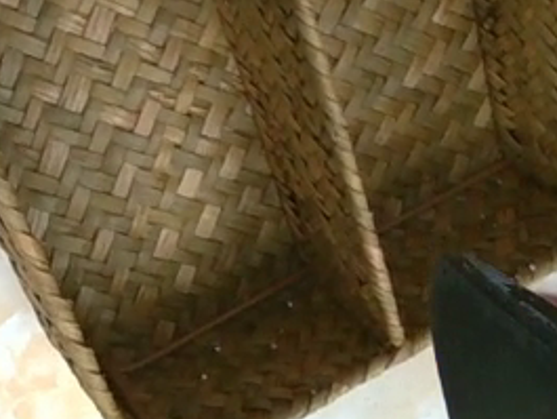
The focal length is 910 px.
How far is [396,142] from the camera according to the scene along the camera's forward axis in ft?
1.020

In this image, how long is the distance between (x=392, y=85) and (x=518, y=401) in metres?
0.192

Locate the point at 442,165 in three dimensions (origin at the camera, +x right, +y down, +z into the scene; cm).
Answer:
(5.5, -1.6, 32.3)

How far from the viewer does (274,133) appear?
0.274 meters

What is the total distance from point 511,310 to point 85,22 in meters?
0.164

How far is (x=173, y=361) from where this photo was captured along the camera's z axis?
0.969 feet

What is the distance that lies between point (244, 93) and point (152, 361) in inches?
3.61

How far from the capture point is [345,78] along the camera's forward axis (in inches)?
11.52

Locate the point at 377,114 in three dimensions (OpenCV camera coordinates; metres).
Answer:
(0.031, -0.031, 0.304)

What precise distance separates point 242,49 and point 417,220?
9.4cm

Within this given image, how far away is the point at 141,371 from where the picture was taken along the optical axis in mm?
293

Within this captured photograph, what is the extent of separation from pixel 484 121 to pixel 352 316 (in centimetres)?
8.8

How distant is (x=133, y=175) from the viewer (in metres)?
0.273

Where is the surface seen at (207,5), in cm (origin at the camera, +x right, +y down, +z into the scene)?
(-2.1, -6.0, 26.2)

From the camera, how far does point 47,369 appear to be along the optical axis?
0.941ft

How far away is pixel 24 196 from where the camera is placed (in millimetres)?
260

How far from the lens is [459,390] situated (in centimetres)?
14.1
